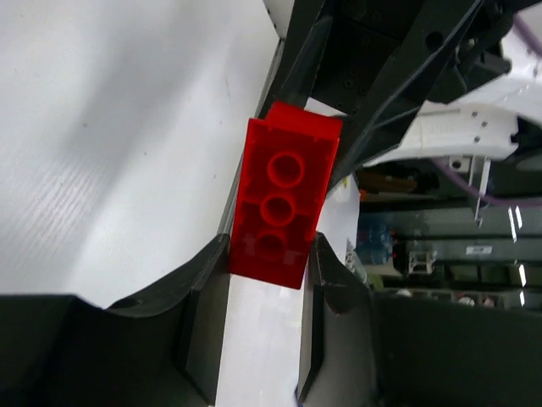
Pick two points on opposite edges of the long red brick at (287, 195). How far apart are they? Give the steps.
Physical size: about 3.1 cm
Edge pixels: (238, 184), (322, 204)
Size in the image = sqrt((322 - 238)^2 + (204 - 184)^2) = 86 px
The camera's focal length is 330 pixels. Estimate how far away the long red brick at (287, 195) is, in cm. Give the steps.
Distance = focal length * physical size / size in the image = 330 * 3.1 / 86 = 11.9 cm
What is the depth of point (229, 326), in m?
0.07
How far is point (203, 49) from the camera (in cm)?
41.2
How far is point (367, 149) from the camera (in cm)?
18.2
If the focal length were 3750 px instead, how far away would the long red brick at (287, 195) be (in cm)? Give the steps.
Distance = focal length * physical size / size in the image = 3750 * 3.1 / 86 = 135.2 cm
